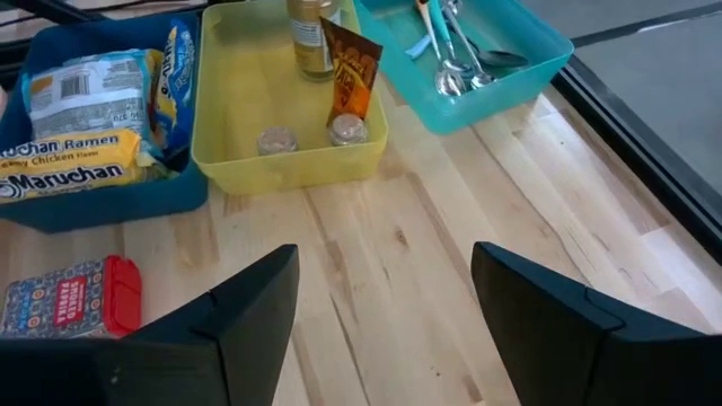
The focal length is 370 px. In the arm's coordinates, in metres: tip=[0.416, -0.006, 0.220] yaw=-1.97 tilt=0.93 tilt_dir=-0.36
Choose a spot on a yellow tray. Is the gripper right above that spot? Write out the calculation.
Yellow tray: pixel (256, 96)
Spot straight below the gripper: (387, 372)
Gap right in the image: about -0.153 m
Gap up in the image: about 0.320 m
Image right, in the arm's axes = (cos(yaw), sin(yaw)) = (cos(-1.97), sin(-1.97)) = (-0.389, -0.921)
Image up, in the arm's axes = (-sin(yaw), cos(yaw)) = (0.921, -0.389)
Move = gap right * image right + gap up * image up = -0.153 * (-0.389, -0.921) + 0.320 * (0.921, -0.389) = (0.354, 0.016) m
Target = tip + move = (0.416, -0.006) + (0.354, 0.016) = (0.770, 0.010) m
Length of the move = sqrt(0.354^2 + 0.016^2) = 0.354 m
Lined up (within 0.02 m)? 0.354 >= 0.02, so no
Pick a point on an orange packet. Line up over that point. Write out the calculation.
Orange packet: pixel (354, 51)
Spot straight below the gripper: (387, 372)
Gap right in the image: about -0.022 m
Gap up in the image: about 0.262 m
Image right, in the arm's axes = (cos(yaw), sin(yaw)) = (cos(-1.97), sin(-1.97)) = (-0.389, -0.921)
Image up, in the arm's axes = (-sin(yaw), cos(yaw)) = (0.921, -0.389)
Move = gap right * image right + gap up * image up = -0.022 * (-0.389, -0.921) + 0.262 * (0.921, -0.389) = (0.250, -0.082) m
Target = tip + move = (0.416, -0.006) + (0.250, -0.082) = (0.666, -0.088) m
Length of the move = sqrt(0.250^2 + (-0.082)^2) = 0.263 m
Lined up before the move (within 0.02 m)? 0.263 >= 0.02, so no
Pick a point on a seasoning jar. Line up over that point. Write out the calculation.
Seasoning jar: pixel (311, 32)
Spot straight below the gripper: (387, 372)
Gap right in the image: about -0.072 m
Gap up in the image: about 0.339 m
Image right, in the arm's axes = (cos(yaw), sin(yaw)) = (cos(-1.97), sin(-1.97)) = (-0.389, -0.921)
Image up, in the arm's axes = (-sin(yaw), cos(yaw)) = (0.921, -0.389)
Move = gap right * image right + gap up * image up = -0.072 * (-0.389, -0.921) + 0.339 * (0.921, -0.389) = (0.340, -0.066) m
Target = tip + move = (0.416, -0.006) + (0.340, -0.066) = (0.756, -0.072) m
Length of the move = sqrt(0.340^2 + (-0.066)^2) = 0.346 m
Lined up before the move (within 0.02 m)? 0.346 >= 0.02, so no
